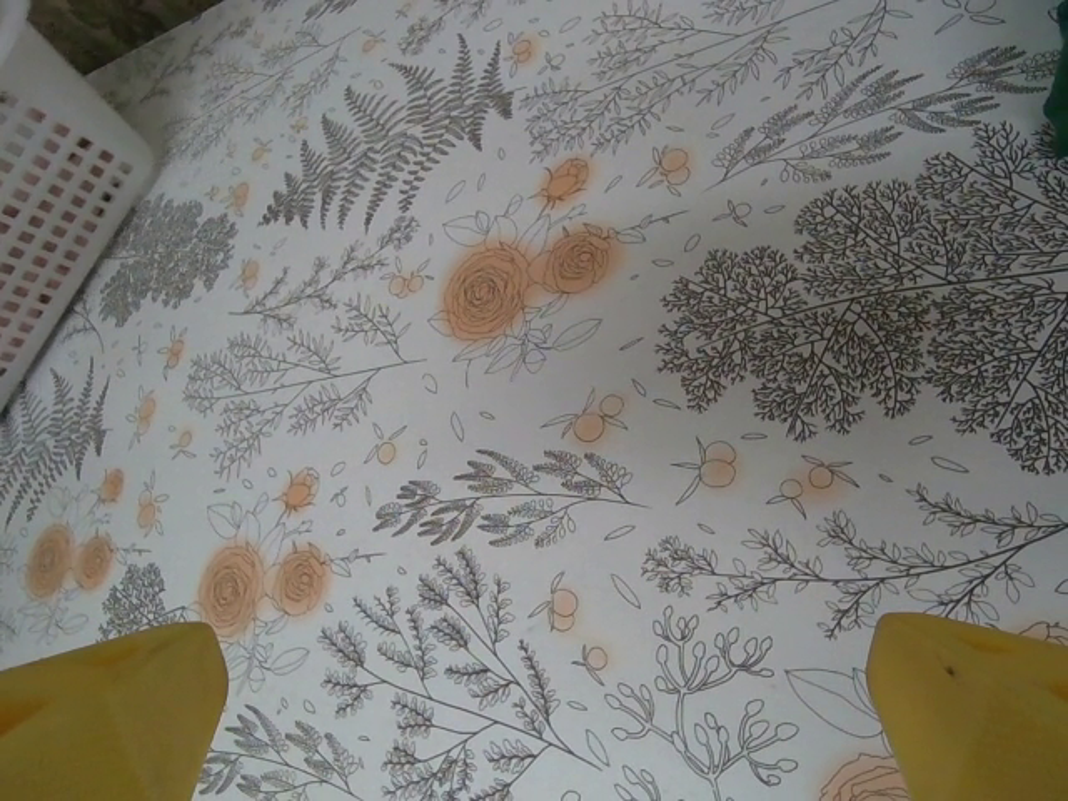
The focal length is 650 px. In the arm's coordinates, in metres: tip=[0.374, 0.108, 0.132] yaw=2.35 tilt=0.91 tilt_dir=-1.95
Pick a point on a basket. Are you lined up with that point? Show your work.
Basket: pixel (75, 166)
Spot straight below the gripper: (723, 647)
Gap right in the picture ≈ -0.334 m
Gap up in the picture ≈ 0.269 m
Picture right, in the arm's axes = (cos(yaw), sin(yaw)) = (cos(2.35), sin(2.35)) = (-0.703, 0.711)
Picture up, in the arm's axes = (-sin(yaw), cos(yaw)) = (-0.711, -0.703)
Move = gap right × picture right + gap up × picture up = -0.334 × (-0.703, 0.711) + 0.269 × (-0.711, -0.703) = (0.044, -0.427) m
Goal = tip + move = (0.374, 0.108) + (0.044, -0.427) = (0.418, -0.319) m
Distance to move = √(0.044² + (-0.427)²) = 0.429 m
Lined up (within 0.02 m)? 0.429 ≥ 0.02, so no
